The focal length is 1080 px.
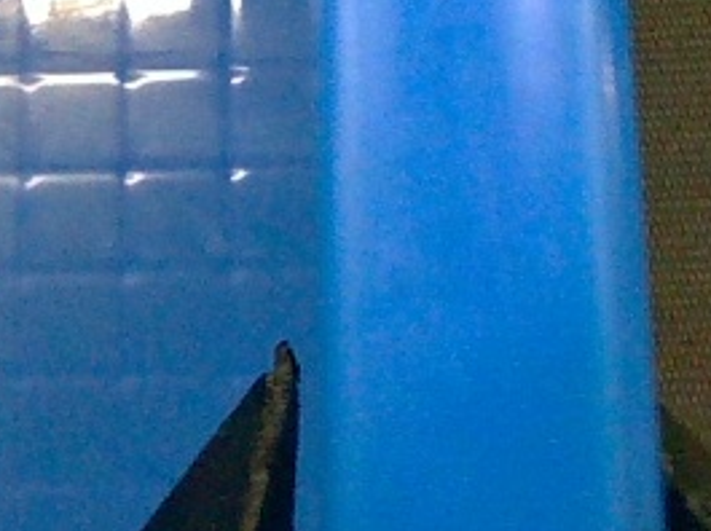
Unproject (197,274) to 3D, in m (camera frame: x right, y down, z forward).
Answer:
(-0.032, 0.002, 0.215)

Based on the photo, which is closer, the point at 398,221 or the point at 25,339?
the point at 398,221

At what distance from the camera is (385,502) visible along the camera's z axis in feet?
0.216

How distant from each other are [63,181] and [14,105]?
0.75 inches

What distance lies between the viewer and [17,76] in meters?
0.218

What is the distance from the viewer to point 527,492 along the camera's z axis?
0.211 feet

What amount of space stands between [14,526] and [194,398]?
0.043 m

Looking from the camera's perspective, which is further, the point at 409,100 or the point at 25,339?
the point at 25,339

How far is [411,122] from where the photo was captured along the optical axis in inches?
2.53

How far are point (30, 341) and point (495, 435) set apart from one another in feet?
0.547

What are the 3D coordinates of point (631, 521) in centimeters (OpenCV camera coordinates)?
(1.6, 1.5, 6.6)

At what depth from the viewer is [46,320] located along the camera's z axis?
0.704 ft

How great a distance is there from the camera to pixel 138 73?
21.8cm

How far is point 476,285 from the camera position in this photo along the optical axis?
65mm

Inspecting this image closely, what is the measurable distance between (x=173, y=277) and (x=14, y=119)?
0.153ft

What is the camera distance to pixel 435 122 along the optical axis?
0.064 m

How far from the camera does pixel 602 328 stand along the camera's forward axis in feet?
0.211

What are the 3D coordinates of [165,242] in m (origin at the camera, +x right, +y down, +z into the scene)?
(-0.038, -0.005, 0.215)

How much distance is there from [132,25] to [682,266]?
124 mm

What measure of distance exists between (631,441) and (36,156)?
175 mm
